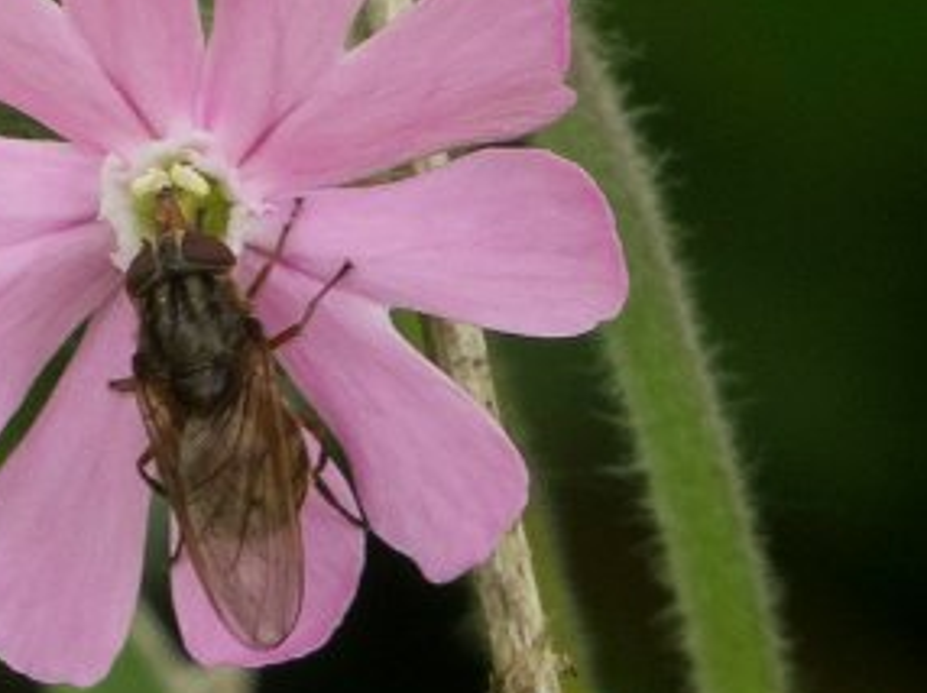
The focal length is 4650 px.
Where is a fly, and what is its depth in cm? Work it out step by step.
Pixel: (222, 422)
Edge pixels: (173, 173), (270, 646)
Size in pixels = sqrt((270 - 173)^2 + (646 - 173)^2) = 483 px
Real size: about 1.2 cm
Distance from the camera = focal length * real size / size in pixels = 4650 * 1.2 / 483 = 11.6 cm
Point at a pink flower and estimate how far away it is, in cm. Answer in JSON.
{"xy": [98, 176], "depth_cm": 11.4}
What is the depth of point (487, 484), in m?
0.109
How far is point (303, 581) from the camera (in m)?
0.110
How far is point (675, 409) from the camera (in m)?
0.124
